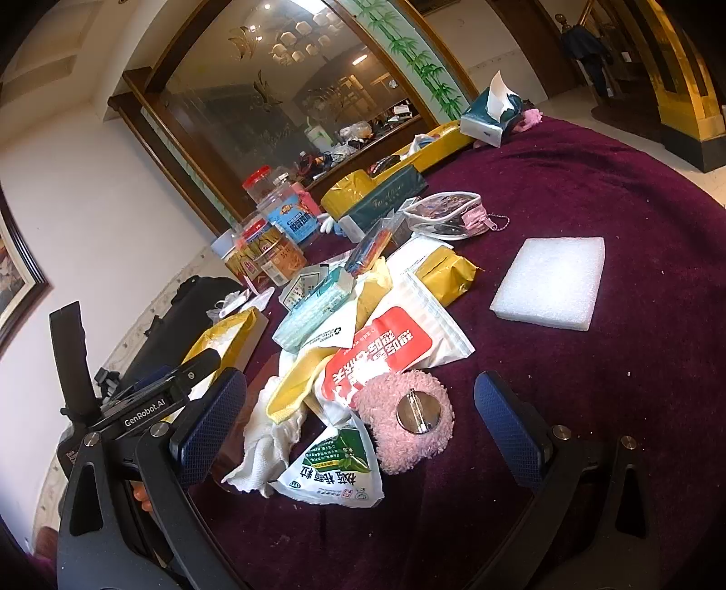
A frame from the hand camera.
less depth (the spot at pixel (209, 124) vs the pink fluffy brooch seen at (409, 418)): pink fluffy brooch seen at (409, 418)
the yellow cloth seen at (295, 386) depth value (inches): 6.8
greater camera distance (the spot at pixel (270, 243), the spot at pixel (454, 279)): spot at pixel (270, 243)
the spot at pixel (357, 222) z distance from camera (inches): 15.6
